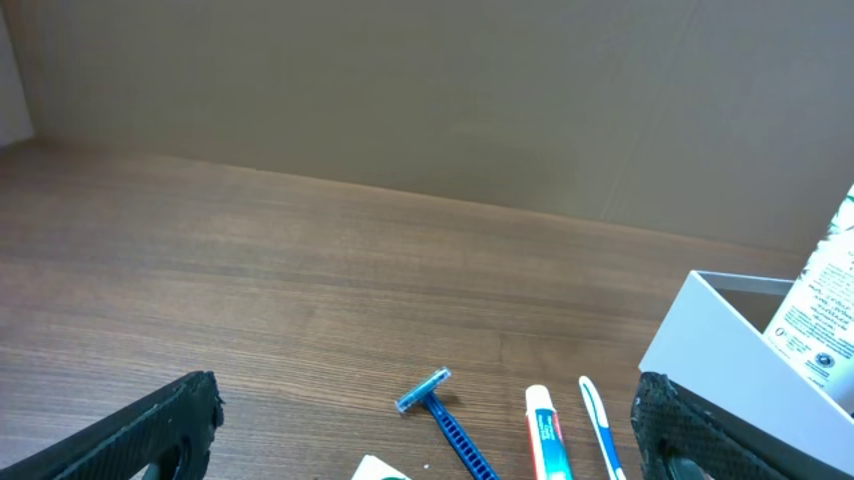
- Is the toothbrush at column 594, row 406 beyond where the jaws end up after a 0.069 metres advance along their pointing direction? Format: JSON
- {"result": true}
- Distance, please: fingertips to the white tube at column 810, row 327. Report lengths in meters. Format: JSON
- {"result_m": 0.259}
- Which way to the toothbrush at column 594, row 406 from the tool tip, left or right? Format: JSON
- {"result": "right"}
